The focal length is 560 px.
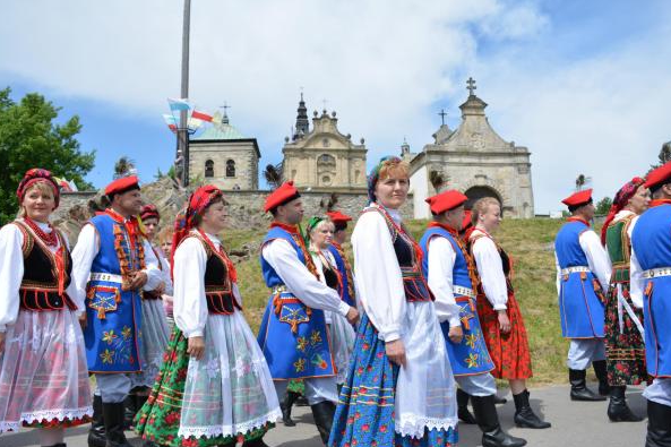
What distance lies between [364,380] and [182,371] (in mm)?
1306

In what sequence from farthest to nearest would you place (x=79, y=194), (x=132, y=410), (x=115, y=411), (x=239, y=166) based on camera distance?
1. (x=239, y=166)
2. (x=79, y=194)
3. (x=132, y=410)
4. (x=115, y=411)

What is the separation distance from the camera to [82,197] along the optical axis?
3075 centimetres

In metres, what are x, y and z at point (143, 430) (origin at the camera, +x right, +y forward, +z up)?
(-1.28, 3.75, -1.38)

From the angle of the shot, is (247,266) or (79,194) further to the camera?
(79,194)

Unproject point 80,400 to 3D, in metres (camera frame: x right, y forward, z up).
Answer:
(-1.67, 3.67, -1.16)

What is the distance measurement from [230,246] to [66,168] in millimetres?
20514

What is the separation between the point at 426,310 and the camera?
347cm

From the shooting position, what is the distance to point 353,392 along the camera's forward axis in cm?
331

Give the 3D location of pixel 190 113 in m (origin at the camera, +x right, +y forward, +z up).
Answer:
(-3.24, 12.55, 2.45)

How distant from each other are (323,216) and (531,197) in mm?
38272

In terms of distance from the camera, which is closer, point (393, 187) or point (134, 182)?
point (393, 187)

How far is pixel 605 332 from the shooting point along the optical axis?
209 inches

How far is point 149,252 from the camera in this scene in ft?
17.2

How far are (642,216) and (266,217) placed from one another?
29437 millimetres

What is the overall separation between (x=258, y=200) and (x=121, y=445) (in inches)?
1130

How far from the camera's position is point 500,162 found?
139ft

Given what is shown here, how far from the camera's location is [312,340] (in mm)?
4402

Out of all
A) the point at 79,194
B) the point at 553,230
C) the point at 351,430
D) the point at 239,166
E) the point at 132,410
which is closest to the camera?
the point at 351,430

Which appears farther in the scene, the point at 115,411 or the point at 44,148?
the point at 44,148

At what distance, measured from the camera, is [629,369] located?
16.2 feet

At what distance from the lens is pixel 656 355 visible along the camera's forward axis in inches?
140

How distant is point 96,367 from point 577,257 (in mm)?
4827
